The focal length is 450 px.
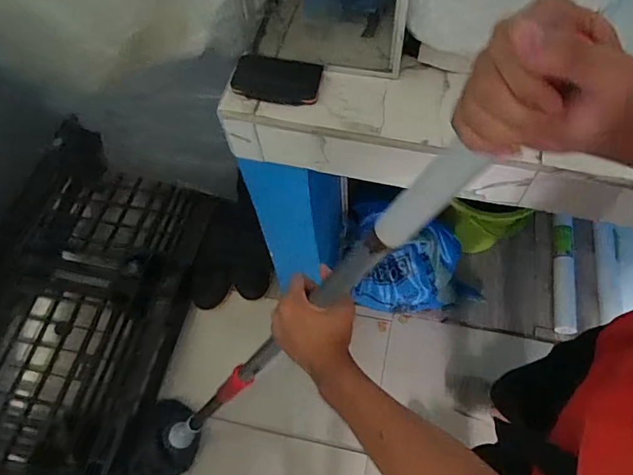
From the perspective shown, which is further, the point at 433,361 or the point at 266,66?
the point at 433,361

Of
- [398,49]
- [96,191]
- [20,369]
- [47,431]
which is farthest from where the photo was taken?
[96,191]

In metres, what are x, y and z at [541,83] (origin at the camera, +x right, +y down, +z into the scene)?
(0.110, -0.075, 0.213)

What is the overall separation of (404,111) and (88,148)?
1.128 meters

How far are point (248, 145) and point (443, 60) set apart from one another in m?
0.321

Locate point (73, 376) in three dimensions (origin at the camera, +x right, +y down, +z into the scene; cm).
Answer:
(-61.9, 35.7, 121.6)

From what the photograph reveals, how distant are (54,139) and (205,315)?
2.198 ft

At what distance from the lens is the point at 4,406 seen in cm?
123.1

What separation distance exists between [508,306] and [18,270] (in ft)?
4.685

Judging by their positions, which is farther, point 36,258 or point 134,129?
point 36,258

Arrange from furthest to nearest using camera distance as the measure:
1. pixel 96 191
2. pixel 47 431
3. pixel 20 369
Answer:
pixel 96 191
pixel 20 369
pixel 47 431

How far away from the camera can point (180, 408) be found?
1.240m

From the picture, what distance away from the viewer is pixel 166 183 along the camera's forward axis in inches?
57.69

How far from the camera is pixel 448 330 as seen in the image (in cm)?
131.0

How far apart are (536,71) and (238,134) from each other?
0.536 m

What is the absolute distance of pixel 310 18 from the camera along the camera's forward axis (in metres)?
0.722

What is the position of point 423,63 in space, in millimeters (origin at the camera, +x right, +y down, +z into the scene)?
(164, -265, 679)

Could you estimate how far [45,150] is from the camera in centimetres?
137.9

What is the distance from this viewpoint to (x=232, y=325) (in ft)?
4.381

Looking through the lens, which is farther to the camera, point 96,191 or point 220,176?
point 96,191

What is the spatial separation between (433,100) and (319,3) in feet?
0.750

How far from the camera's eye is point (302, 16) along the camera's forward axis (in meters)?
0.722

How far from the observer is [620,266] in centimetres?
131.3
